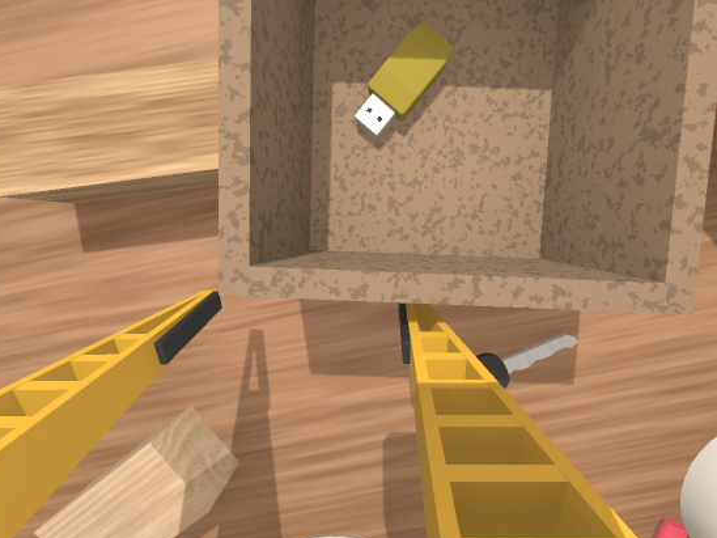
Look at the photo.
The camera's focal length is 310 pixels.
- How much distance separates the camera from the key at [524, 358]?
(a) 26.4 cm
(b) 13.4 cm
(c) 6.8 cm
(d) 3.5 cm
- (b) 13.4 cm
- Distance, the plug at [404, 79] to the point at [518, 105]?
(a) 1.4 cm
(b) 2.6 cm
(c) 4.9 cm
- (c) 4.9 cm
- Distance of the plug at [404, 79] from the lens?
(a) 6.7 cm
(b) 11.5 cm
- (b) 11.5 cm
- What's the range from the camera to the bin at [496, 140]?
(a) 5.3 cm
(b) 12.3 cm
(c) 18.7 cm
(d) 8.1 cm
- (b) 12.3 cm
- Need depth of the point at [691, 339] from the camera.
(a) 12.9 cm
(b) 7.6 cm
- (a) 12.9 cm
- What distance separates the block at [104, 134] from the camera?
(a) 7.0 cm
(b) 4.5 cm
(c) 11.0 cm
- (c) 11.0 cm
- the depth at the point at [624, 439]?
(a) 13.8 cm
(b) 7.5 cm
(c) 25.4 cm
- (a) 13.8 cm
- Camera-to-point at [245, 310] range?
(a) 31.7 cm
(b) 14.5 cm
- (b) 14.5 cm
